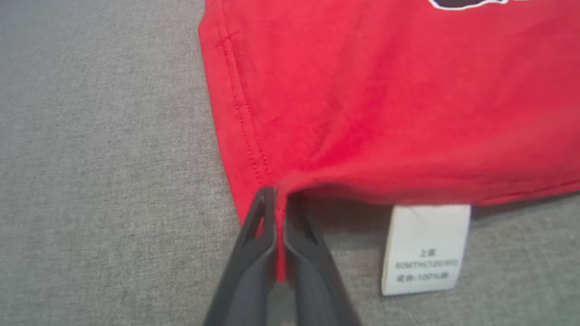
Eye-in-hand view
Check which of the garment and the white care label is farther from the camera.
A) the white care label
B) the garment
Answer:
B
Not the length, the width: how wide is the white care label?
A) 0.2 inches
B) 0.1 inches
C) 0.5 inches
D) 1.0 inches
Answer:
D
